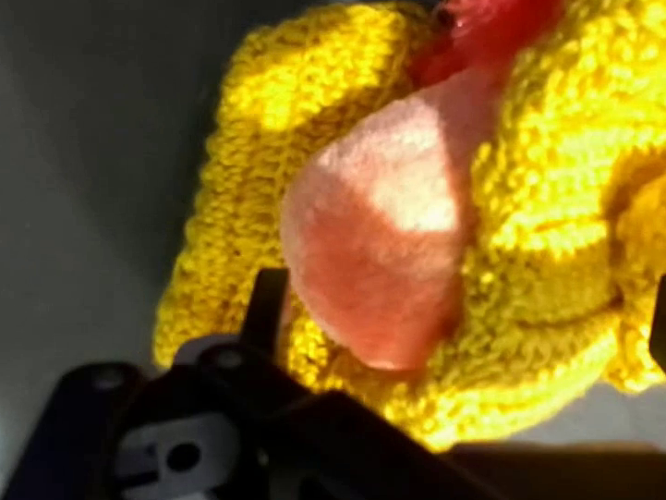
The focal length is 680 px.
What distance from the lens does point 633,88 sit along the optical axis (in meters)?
0.148

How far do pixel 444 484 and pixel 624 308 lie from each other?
0.368 feet

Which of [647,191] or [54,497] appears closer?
[54,497]

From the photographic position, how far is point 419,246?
165mm

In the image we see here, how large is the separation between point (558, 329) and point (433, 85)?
8.0cm

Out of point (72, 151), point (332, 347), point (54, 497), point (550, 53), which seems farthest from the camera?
point (72, 151)

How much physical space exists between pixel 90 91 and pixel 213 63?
4.3 centimetres

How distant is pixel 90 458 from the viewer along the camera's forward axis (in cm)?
9.2

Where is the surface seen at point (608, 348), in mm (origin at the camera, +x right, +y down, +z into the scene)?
(72, 26, 176)

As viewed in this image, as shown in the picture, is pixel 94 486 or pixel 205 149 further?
pixel 205 149

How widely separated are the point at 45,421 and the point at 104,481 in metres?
0.018

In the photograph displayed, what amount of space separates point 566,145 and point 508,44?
34 mm

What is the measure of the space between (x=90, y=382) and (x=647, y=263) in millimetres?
126

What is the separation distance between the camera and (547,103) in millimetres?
146

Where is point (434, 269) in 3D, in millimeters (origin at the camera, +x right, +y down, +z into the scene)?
(25, 5, 164)

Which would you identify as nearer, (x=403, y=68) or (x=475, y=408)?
(x=475, y=408)

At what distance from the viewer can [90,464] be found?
9.1 cm

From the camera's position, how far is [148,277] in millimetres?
248

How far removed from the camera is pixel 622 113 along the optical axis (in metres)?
0.154

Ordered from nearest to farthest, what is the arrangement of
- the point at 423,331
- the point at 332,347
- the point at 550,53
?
the point at 550,53, the point at 423,331, the point at 332,347

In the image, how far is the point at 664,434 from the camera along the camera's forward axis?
269mm

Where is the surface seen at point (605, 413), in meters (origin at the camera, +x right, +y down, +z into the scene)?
(0.107, 0.064, 0.266)

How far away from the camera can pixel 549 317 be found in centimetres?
16.2
